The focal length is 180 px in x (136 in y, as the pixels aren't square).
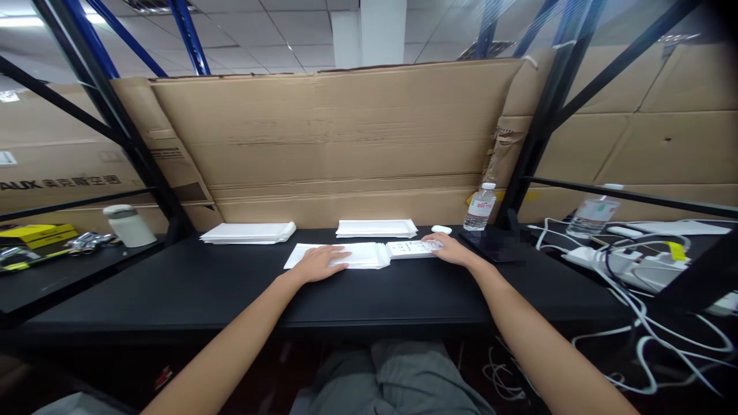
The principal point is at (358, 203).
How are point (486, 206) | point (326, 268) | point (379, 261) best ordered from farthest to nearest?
point (486, 206)
point (379, 261)
point (326, 268)

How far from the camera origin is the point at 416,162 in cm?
56.8

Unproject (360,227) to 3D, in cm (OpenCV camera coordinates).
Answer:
(0.5, 10.2, 57.7)

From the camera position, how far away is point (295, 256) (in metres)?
0.464

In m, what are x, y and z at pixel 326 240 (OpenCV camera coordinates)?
(-0.110, 0.160, 0.583)

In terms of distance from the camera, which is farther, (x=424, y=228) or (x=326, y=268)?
(x=424, y=228)

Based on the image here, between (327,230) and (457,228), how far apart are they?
0.464m

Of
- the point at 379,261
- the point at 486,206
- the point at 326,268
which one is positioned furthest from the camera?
the point at 486,206

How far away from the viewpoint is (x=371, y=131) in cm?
52.3

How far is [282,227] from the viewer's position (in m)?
0.584

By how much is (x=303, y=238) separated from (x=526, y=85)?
838 mm

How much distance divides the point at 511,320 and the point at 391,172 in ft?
1.630

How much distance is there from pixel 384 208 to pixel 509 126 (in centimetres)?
47.4

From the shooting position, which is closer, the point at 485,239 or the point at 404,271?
the point at 404,271

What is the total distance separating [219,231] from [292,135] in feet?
1.515

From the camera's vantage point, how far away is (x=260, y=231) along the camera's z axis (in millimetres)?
570

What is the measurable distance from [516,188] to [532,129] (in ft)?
0.742

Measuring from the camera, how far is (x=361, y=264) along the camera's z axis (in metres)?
0.431

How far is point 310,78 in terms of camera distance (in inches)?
17.51

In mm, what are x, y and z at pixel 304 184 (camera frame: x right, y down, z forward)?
(-184, -83, 598)

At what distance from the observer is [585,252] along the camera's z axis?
1.460ft

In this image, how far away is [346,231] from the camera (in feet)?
1.850

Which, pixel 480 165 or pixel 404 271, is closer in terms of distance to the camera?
pixel 404 271
